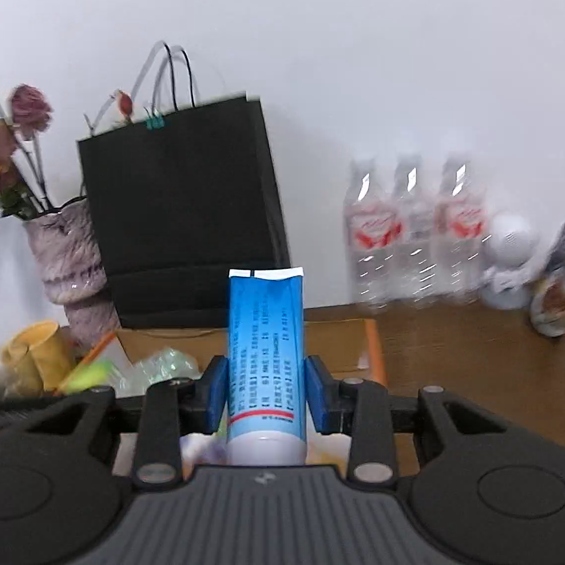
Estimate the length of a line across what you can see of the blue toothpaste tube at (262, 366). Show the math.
Physical span ≈ 2.7 cm
Endpoints: (229, 366), (303, 366)
Span in the image = 303 - 229 = 74 px
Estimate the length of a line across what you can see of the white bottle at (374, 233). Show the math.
Physical span ≈ 7.0 cm
Endpoints: (345, 236), (396, 232)
Span in the image = sqrt((396 - 345)^2 + (236 - 232)^2) = 51 px
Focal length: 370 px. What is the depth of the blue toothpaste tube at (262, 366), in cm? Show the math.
Depth = focal length * physical span / span in the image = 370 * 2.7 / 74 = 13.5 cm
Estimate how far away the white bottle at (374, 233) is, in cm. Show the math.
Depth = focal length * physical span / span in the image = 370 * 7.0 / 51 = 50.8 cm
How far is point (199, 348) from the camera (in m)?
0.43
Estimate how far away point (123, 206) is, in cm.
45.5
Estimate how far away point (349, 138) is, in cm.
47.8
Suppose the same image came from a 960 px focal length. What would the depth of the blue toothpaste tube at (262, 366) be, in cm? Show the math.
Depth = focal length * physical span / span in the image = 960 * 2.7 / 74 = 35.0 cm
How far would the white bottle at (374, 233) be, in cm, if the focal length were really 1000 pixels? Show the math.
Depth = focal length * physical span / span in the image = 1000 * 7.0 / 51 = 137.3 cm
